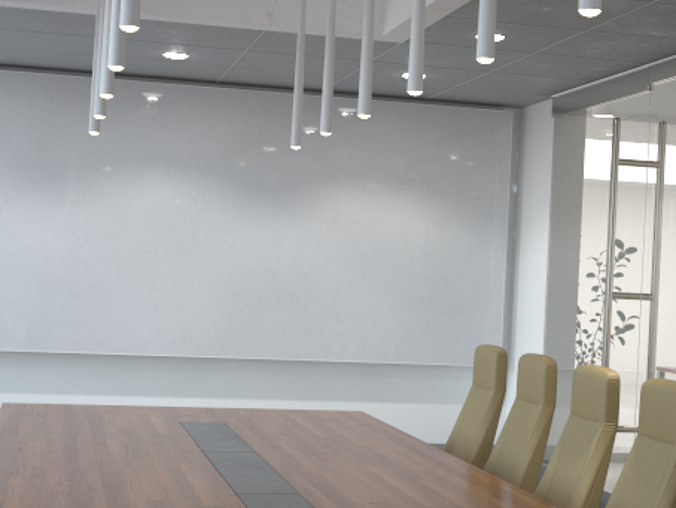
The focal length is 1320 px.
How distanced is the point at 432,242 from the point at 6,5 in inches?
197

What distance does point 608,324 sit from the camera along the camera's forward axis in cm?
1011

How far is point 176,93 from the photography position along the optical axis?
39.5ft

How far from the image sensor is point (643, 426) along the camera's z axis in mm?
5811

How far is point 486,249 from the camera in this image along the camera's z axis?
12647 millimetres

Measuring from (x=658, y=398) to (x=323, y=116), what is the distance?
120 inches

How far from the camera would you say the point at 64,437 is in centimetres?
677

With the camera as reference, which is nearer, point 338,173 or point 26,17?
point 26,17

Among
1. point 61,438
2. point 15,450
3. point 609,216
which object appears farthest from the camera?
point 609,216

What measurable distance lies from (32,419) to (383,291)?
5.44 metres

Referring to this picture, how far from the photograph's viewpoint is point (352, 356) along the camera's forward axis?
40.6ft

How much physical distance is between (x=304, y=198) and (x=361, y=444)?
5496 millimetres

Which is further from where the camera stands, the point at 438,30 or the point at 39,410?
the point at 438,30

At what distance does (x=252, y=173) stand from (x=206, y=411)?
4.27 m

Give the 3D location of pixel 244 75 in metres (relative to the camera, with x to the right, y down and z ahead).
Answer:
(-0.82, -1.57, 11.68)

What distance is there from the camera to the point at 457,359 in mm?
12580

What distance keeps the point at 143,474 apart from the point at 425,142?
288 inches

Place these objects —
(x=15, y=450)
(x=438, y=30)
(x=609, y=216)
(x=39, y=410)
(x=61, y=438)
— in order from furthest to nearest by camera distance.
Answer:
(x=609, y=216) > (x=438, y=30) > (x=39, y=410) > (x=61, y=438) > (x=15, y=450)

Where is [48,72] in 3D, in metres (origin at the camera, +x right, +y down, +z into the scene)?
(-2.61, -1.64, 11.99)

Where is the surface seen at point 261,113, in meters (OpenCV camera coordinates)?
(-0.70, -1.29, 12.19)

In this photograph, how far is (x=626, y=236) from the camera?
10.3m

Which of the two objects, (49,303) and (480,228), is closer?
(49,303)

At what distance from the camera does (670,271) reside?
9.52 metres
